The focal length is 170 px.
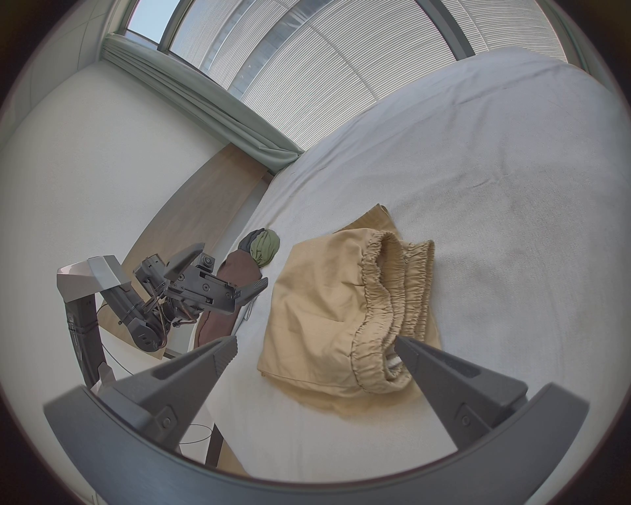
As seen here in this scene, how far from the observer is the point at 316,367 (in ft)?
0.493

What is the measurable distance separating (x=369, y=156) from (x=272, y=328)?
17.73 inches

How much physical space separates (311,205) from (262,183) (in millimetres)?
986

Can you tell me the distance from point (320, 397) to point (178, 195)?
1182 mm

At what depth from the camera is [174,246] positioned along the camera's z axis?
2.508 ft

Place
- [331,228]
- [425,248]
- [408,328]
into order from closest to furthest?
1. [408,328]
2. [425,248]
3. [331,228]

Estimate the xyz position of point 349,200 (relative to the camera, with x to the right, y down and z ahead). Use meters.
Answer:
(0.075, -0.113, 0.351)

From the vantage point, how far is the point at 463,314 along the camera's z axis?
0.383ft

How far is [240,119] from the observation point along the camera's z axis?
95.0 cm

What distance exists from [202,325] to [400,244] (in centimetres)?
60.6

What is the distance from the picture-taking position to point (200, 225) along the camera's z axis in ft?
2.922

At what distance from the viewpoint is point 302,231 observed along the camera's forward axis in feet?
1.398

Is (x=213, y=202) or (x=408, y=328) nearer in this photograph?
(x=408, y=328)

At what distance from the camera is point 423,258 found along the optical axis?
0.495ft

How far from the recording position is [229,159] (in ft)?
3.635

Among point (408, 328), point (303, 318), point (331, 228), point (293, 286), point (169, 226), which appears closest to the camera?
point (408, 328)

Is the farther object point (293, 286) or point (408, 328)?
point (293, 286)

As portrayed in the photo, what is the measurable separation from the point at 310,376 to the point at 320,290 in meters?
0.102

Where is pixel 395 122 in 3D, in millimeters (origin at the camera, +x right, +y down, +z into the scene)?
(246, -398, 412)

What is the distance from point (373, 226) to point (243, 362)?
1.196 feet

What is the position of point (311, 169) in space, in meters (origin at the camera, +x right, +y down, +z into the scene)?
(-0.012, -0.356, 0.687)

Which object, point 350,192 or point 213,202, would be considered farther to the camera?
point 213,202

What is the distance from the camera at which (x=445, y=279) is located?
0.144m
